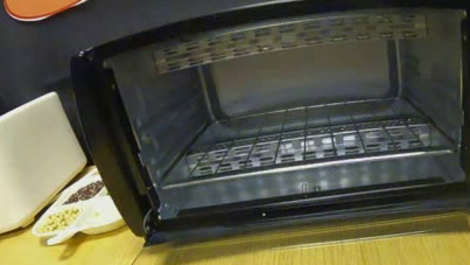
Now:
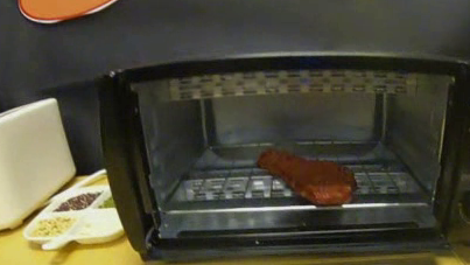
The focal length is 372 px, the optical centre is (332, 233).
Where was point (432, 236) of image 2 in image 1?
[462, 192]
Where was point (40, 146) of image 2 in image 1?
[45, 141]
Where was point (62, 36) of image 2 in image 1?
[53, 31]
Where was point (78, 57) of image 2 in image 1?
[74, 50]
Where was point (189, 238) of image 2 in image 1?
[190, 216]
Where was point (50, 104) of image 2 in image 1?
[50, 98]
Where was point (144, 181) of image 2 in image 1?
[132, 160]
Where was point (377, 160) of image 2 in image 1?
[396, 115]
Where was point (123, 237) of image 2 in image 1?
[124, 223]
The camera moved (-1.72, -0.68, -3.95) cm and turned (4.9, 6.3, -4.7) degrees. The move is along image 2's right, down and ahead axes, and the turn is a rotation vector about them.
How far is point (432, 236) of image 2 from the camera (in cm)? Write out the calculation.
Same point in image 1: (462, 192)
Lens distortion: too large to triangulate
Estimated depth ≈ 32.0 cm
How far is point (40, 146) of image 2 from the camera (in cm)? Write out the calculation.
Same point in image 1: (45, 141)
Lens distortion: too large to triangulate
Estimated depth ≈ 39.0 cm
